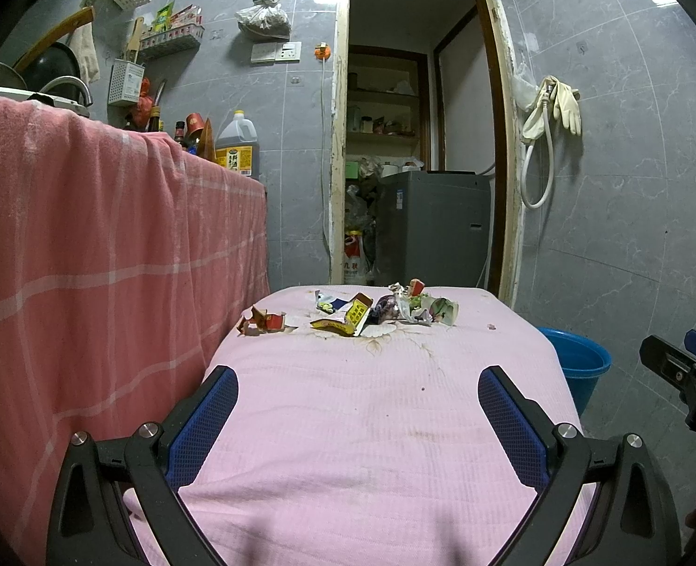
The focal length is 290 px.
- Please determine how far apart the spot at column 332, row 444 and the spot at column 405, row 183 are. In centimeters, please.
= 127.4
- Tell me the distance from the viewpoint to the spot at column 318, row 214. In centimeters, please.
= 89.1
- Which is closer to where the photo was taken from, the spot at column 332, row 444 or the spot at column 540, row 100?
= spot at column 332, row 444
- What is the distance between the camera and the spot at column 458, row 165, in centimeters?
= 170.1
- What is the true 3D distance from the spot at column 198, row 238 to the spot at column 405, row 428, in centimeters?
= 31.8
